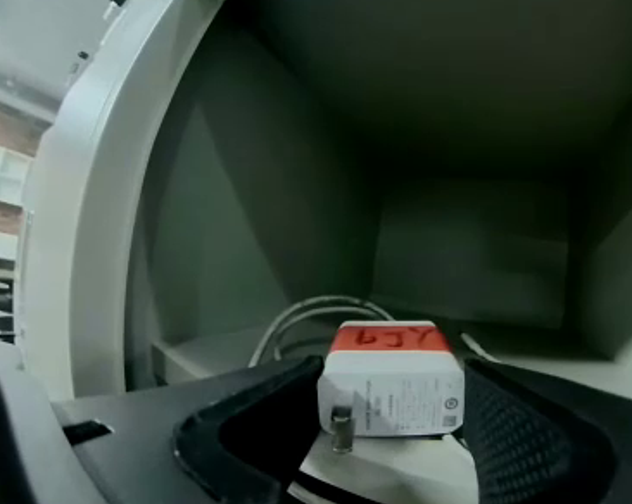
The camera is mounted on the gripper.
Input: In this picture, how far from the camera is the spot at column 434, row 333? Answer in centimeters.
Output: 10.8 centimeters
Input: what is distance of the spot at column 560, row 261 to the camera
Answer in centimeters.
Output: 28.3 centimeters
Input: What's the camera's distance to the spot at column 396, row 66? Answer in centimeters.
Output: 16.8 centimeters
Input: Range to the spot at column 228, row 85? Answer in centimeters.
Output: 17.5 centimeters
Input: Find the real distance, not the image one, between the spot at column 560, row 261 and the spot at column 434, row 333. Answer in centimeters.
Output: 35.7 centimeters
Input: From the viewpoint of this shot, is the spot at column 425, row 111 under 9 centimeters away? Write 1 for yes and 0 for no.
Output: 0
